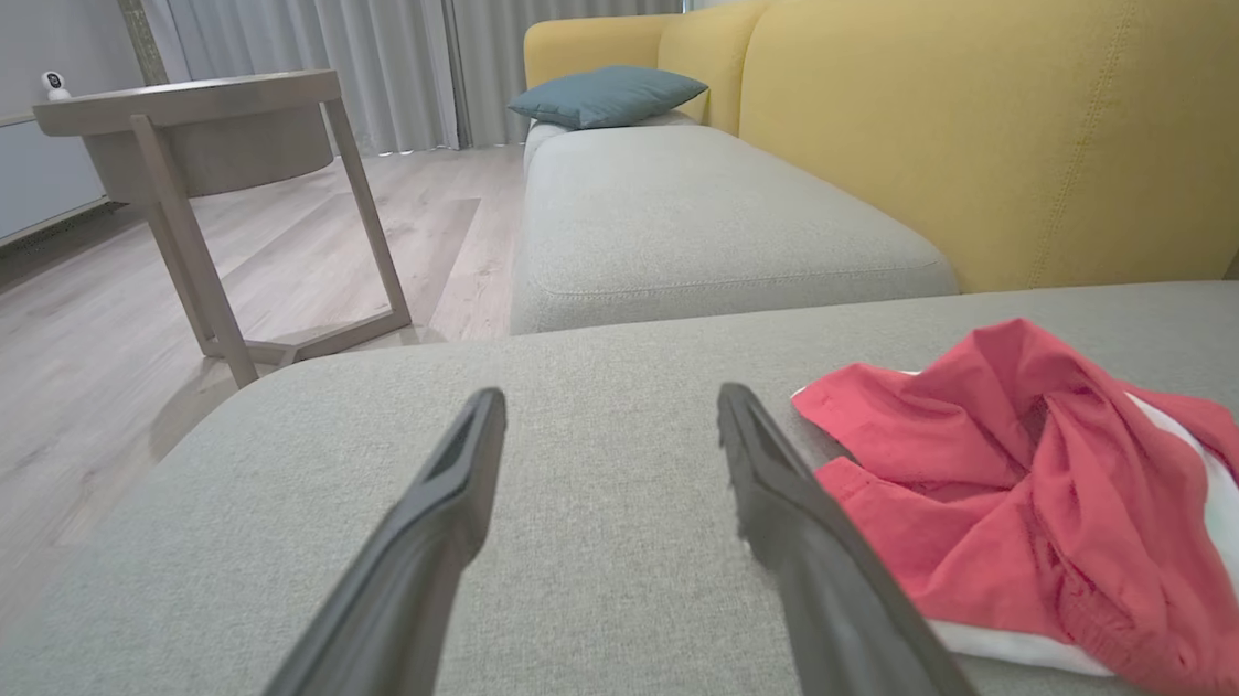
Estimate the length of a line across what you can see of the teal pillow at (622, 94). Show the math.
Real size ≈ 61.7 cm
Edge pixels: (514, 110), (701, 83)
Apparent size = √((701 − 514)² + (110 − 83)²) = 189 px
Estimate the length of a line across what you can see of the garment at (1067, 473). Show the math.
Real size ≈ 12.1 cm
Edge pixels: (1025, 662), (1092, 363)
Apparent size = √((1092 − 1025)² + (662 − 363)²) = 306 px
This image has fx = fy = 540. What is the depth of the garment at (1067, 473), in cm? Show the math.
Depth = focal length × real size ÷ apparent size = 540 × 12.1 ÷ 306 = 21.4 cm
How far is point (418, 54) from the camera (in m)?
3.262
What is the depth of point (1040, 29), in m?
0.569
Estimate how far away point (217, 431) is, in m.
0.378
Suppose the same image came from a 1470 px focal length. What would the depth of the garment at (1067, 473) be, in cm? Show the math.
Depth = focal length × real size ÷ apparent size = 1470 × 12.1 ÷ 306 = 58.1 cm
